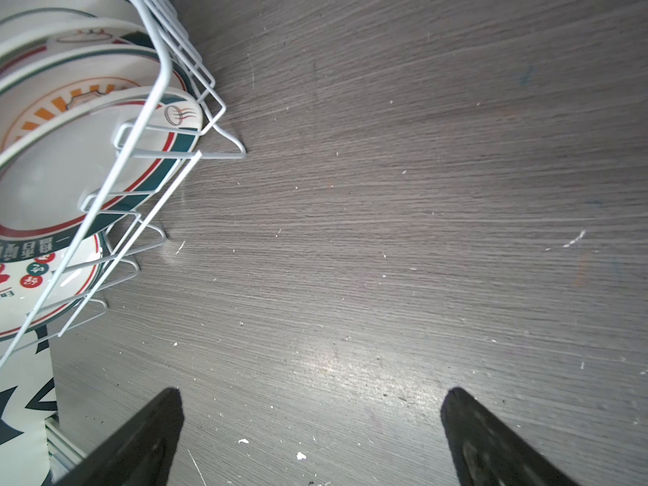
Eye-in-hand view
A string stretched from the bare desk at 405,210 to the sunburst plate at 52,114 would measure 9 inches.
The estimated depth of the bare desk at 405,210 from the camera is 8 inches.
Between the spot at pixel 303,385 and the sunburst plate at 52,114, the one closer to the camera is the sunburst plate at 52,114.
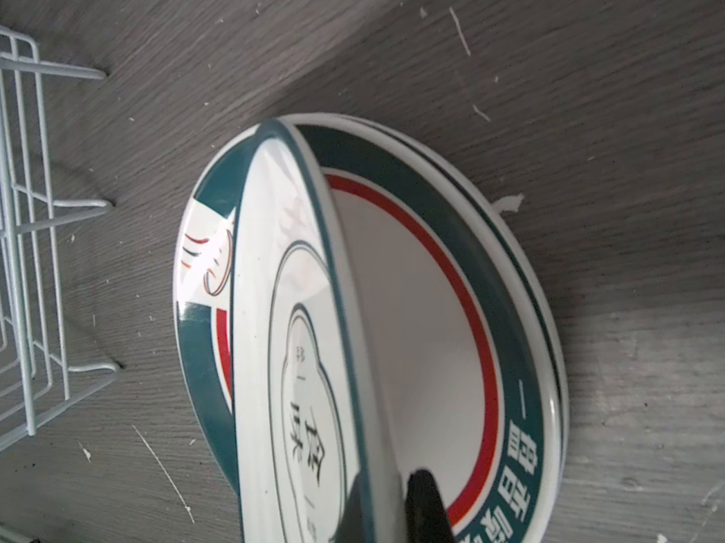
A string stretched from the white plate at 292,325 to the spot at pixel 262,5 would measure 5 inches.
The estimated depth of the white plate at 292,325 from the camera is 6 inches.
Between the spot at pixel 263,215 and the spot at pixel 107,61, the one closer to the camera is the spot at pixel 263,215.
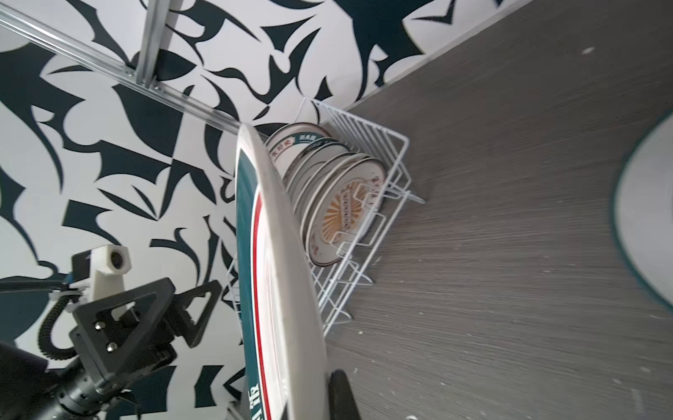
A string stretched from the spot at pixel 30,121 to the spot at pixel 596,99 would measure 38 inches.
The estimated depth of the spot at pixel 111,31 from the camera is 24 inches.
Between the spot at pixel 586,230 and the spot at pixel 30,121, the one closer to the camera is the spot at pixel 586,230.
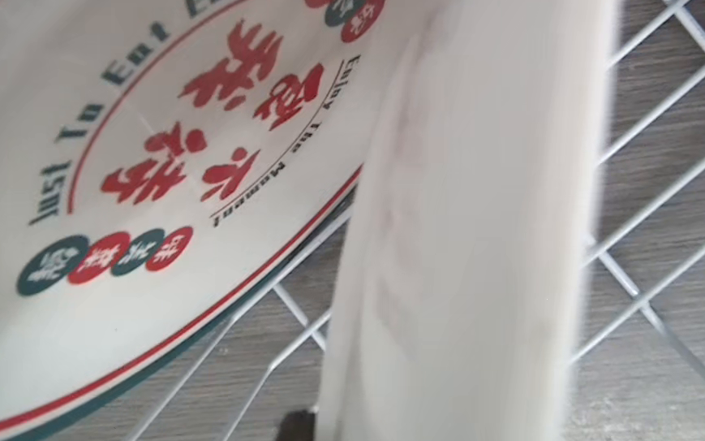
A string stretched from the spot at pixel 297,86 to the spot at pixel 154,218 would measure 2 inches.
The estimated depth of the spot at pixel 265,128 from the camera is 6 inches.
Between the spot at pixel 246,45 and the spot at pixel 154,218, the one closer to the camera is the spot at pixel 246,45.
